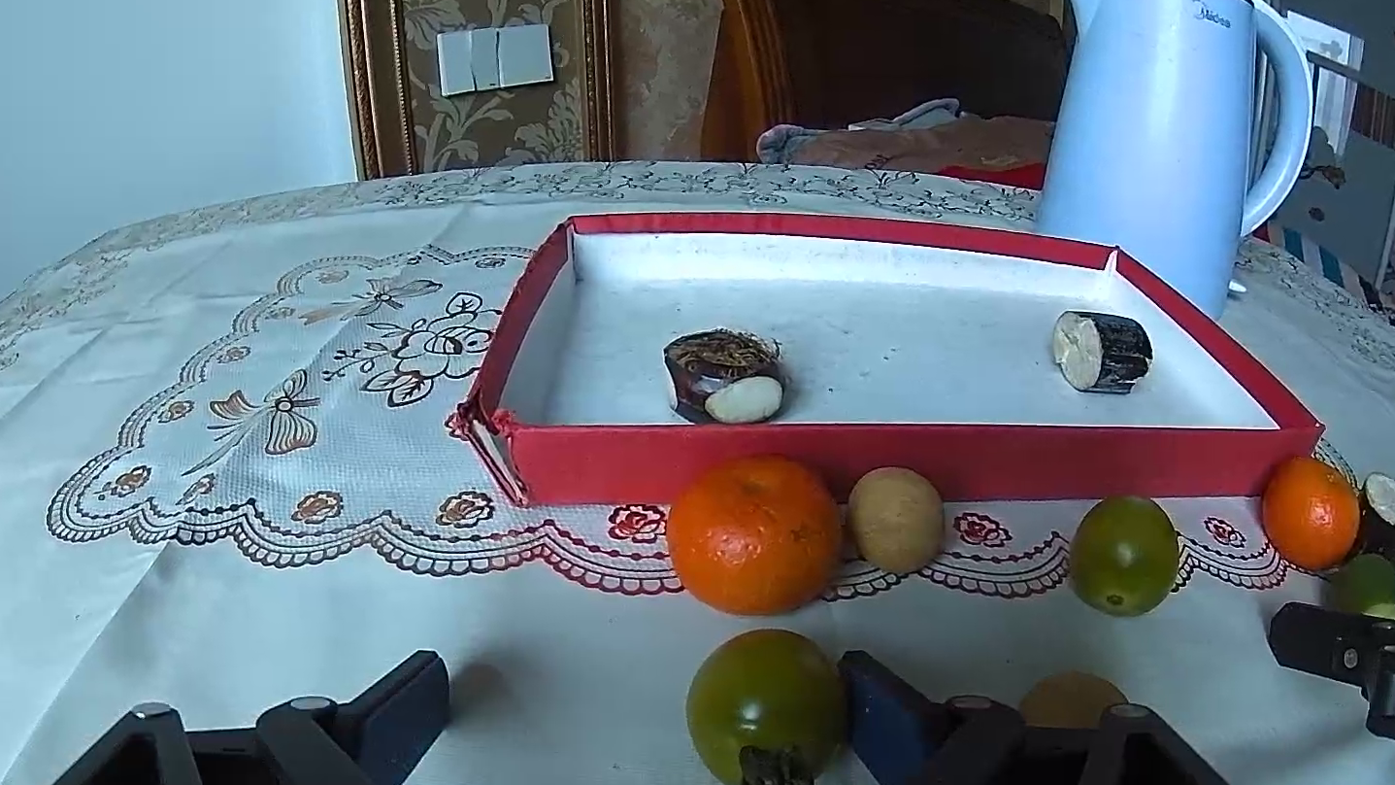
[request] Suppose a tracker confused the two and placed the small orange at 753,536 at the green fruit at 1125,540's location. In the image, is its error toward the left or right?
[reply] Right
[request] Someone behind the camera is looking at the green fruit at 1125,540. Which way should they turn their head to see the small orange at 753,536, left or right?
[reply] Left
